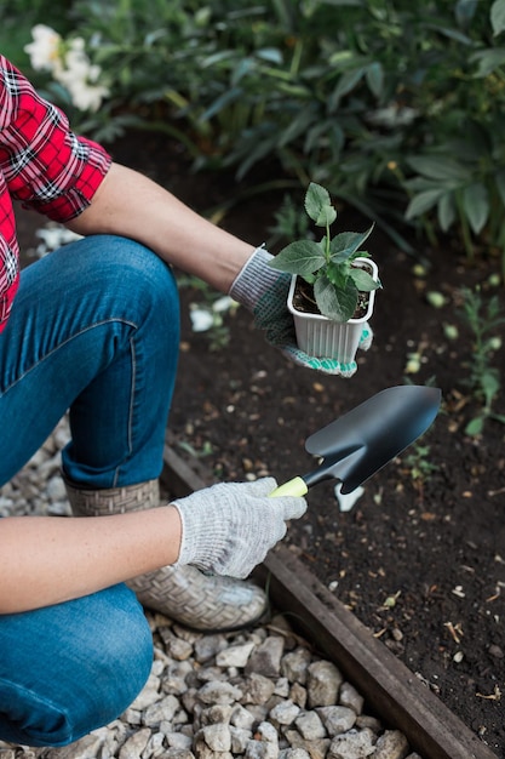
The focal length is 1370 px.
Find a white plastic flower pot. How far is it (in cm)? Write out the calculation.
Position in the image: (328, 330)
Endpoints: (304, 351), (378, 274)
Size in pixels = √((378 - 304)² + (351 - 274)²) = 107 px
True size ≈ 10.9 cm
Depth = focal length · true size / size in pixels = 1370 · 10.9 / 107 = 139.6 cm
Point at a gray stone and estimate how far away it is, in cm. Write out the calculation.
Position in the image: (322, 684)
Endpoints: (320, 706), (326, 661)
Size in pixels = √((326 - 320)² + (706 - 661)²) = 45 px
True size ≈ 5.0 cm
Depth = focal length · true size / size in pixels = 1370 · 5.0 / 45 = 152.2 cm
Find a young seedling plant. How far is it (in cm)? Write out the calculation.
Position in the image: (328, 261)
Endpoints: (309, 184), (348, 320)
Size in pixels = √((348 - 309)² + (320 - 184)²) = 141 px
True size ≈ 14.0 cm
Depth = focal length · true size / size in pixels = 1370 · 14.0 / 141 = 136.0 cm
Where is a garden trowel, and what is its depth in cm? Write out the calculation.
Position in the image: (367, 438)
Endpoints: (271, 495), (438, 389)
Size in pixels = √((438 - 271)² + (495 - 389)²) = 198 px
True size ≈ 21.7 cm
Depth = focal length · true size / size in pixels = 1370 · 21.7 / 198 = 150.1 cm
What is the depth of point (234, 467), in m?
1.776
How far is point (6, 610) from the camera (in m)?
1.280
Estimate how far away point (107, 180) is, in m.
1.464
